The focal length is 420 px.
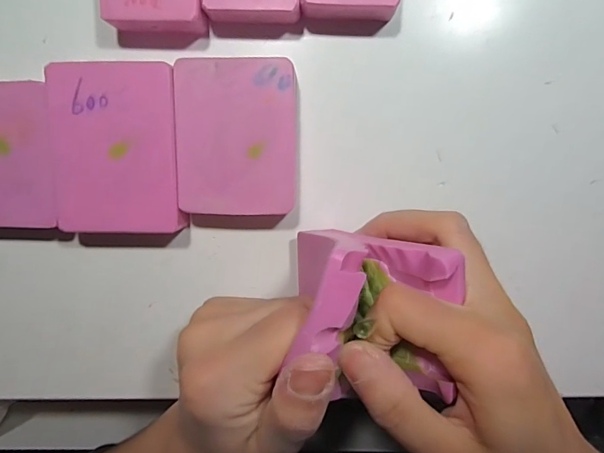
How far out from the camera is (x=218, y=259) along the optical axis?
0.22 meters

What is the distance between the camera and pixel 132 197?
7.71 inches

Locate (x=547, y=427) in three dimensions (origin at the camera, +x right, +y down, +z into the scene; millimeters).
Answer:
(83, 68, 142)

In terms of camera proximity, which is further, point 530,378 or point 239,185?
point 239,185

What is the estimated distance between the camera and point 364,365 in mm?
146

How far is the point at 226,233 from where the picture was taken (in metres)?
0.22

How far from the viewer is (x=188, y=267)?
220 millimetres

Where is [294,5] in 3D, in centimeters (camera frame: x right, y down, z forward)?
(-0.3, -9.7, 18.3)

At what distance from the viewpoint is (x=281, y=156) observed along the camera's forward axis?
193mm

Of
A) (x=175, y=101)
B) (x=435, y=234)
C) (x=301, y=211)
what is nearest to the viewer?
(x=435, y=234)

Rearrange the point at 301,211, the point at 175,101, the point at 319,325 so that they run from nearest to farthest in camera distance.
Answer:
the point at 319,325
the point at 175,101
the point at 301,211

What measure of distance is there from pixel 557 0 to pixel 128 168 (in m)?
0.21

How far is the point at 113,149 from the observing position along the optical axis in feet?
0.63

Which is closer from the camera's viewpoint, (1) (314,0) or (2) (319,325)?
(2) (319,325)

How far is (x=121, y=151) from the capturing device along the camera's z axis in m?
0.19

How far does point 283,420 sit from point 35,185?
15.7 cm

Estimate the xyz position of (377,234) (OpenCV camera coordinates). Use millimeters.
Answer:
(34, 4, 187)

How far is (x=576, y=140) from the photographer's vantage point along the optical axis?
0.20 metres

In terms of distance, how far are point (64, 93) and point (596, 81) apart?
0.24m

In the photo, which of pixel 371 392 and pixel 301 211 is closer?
pixel 371 392

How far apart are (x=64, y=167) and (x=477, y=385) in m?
0.19

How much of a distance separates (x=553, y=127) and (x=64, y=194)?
23.6 centimetres

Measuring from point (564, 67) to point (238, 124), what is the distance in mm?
154
